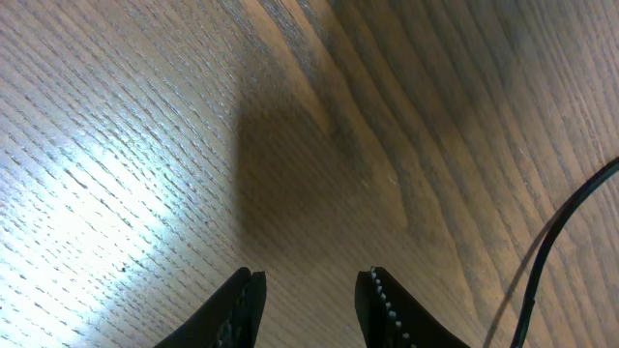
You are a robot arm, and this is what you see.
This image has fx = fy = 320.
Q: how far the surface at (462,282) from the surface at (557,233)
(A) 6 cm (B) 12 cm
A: (A)
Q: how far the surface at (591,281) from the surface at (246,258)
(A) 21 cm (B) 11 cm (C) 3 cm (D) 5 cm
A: (A)
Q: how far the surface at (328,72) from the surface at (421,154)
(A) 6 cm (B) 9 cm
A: (A)
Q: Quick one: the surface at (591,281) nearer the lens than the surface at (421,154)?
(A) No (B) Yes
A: (A)
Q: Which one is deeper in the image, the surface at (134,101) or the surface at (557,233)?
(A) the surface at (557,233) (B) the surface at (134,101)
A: (A)
